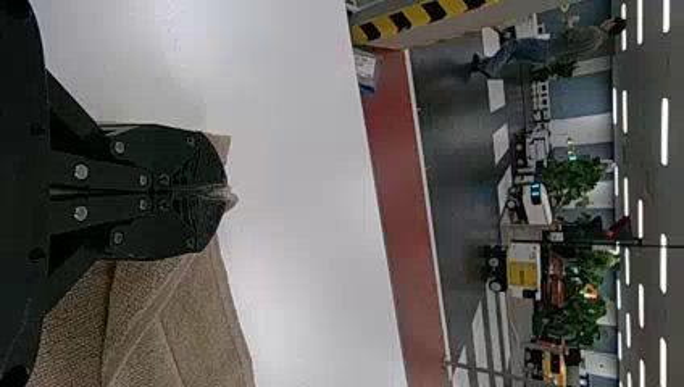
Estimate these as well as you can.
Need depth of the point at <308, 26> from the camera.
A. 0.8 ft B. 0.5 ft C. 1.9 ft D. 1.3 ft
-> D
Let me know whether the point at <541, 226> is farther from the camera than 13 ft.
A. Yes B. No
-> A
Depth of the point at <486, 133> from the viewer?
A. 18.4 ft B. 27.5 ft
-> A
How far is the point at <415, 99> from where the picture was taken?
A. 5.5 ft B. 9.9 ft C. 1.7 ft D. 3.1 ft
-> B
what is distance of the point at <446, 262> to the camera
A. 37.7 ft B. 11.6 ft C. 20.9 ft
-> B
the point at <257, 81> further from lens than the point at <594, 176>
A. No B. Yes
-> A
